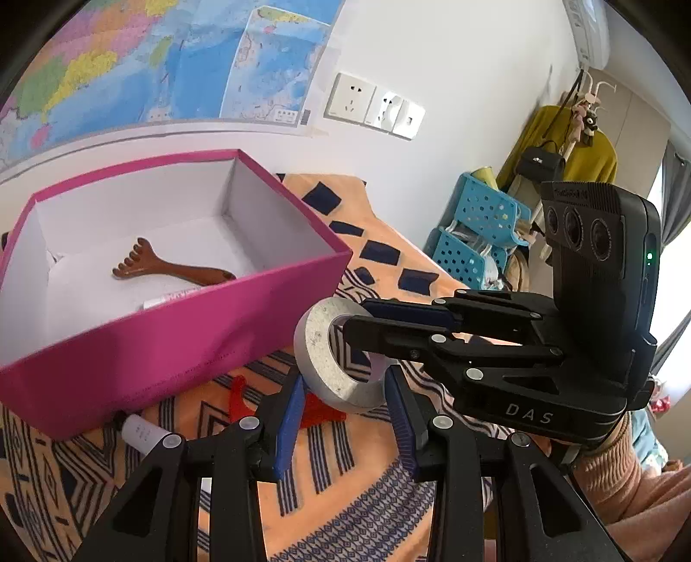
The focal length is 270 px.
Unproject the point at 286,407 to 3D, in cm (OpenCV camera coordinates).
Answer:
(-2.1, 3.6, 8.6)

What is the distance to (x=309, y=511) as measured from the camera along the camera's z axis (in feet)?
0.488

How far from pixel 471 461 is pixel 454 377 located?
0.041 metres

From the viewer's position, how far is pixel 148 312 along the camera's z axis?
0.356 ft

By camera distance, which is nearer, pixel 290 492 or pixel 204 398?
pixel 290 492

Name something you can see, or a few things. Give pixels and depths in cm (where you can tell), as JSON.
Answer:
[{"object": "white wall", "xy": [454, 87], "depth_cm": 44.8}, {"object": "window", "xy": [674, 277]}, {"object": "white tube", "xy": [141, 432], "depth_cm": 12.6}]

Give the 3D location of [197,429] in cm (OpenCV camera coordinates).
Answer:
(-11.5, 9.6, 16.5)

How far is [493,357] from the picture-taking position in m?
0.098

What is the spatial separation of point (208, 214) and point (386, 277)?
279mm

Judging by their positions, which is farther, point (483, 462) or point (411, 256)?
point (411, 256)

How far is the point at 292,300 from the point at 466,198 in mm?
809

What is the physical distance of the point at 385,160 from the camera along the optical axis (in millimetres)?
526

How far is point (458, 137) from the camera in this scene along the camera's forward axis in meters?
0.600

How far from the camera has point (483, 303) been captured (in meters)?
0.147

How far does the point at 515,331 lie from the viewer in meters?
0.136

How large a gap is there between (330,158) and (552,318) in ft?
1.492

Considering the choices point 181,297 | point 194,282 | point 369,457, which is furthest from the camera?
point 194,282

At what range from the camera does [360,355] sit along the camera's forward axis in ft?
0.888
